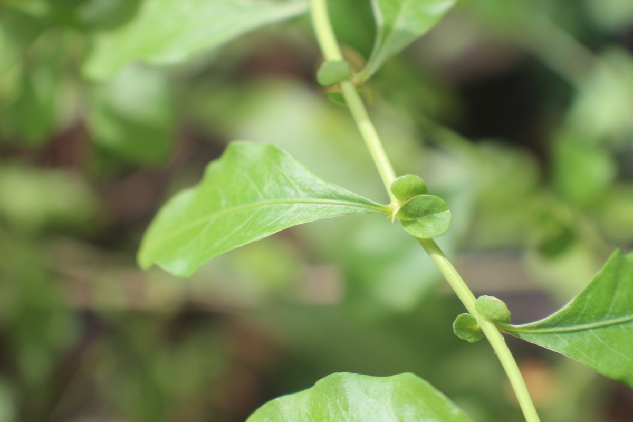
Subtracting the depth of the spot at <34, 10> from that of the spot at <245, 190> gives -0.051 m.
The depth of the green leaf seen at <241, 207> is 0.179 m.
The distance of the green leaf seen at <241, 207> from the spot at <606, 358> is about 0.074 m.
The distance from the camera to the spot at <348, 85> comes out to 0.196 m.
